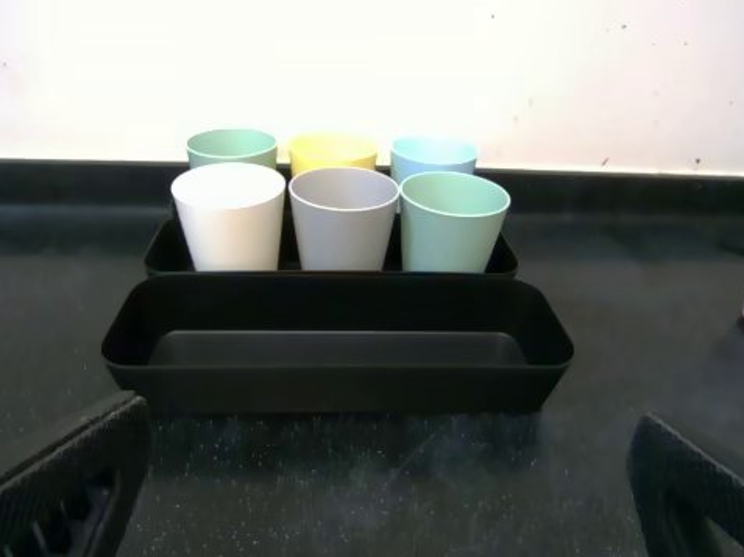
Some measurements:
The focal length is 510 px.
Give me the depth of the empty black plastic trough @ <336, 384>.
Answer:
26.9 centimetres
Tell me how long the empty black plastic trough @ <336, 384> is, end to end.
Answer:
26.0 centimetres
